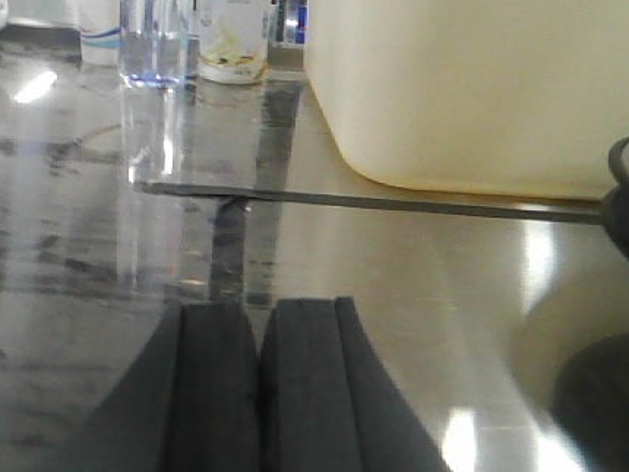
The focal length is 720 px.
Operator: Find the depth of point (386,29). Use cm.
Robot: 40.6 centimetres
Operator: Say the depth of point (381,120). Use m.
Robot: 0.432 metres
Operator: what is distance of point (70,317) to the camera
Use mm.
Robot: 281 millimetres
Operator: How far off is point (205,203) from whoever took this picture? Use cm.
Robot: 40.3 centimetres
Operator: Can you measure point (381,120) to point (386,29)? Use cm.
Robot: 5.5 centimetres
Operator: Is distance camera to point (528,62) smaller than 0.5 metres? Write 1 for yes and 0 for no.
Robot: 1
